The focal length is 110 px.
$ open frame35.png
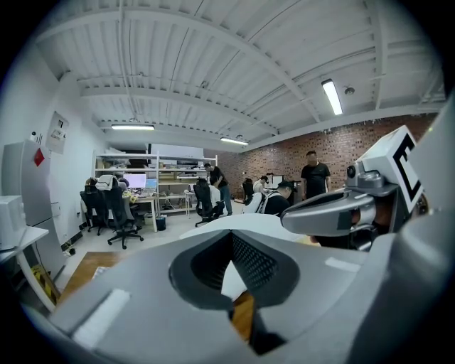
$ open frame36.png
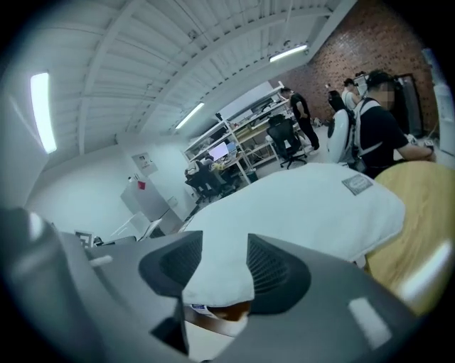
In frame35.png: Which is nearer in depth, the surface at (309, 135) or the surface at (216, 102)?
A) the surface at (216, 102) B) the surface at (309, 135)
A) the surface at (216, 102)
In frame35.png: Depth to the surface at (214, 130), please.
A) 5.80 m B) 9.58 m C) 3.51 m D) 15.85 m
C) 3.51 m
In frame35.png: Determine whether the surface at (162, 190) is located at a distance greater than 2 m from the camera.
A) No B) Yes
B) Yes
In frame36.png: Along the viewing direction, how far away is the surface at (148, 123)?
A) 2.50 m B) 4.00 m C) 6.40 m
A) 2.50 m
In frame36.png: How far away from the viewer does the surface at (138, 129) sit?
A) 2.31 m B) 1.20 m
A) 2.31 m
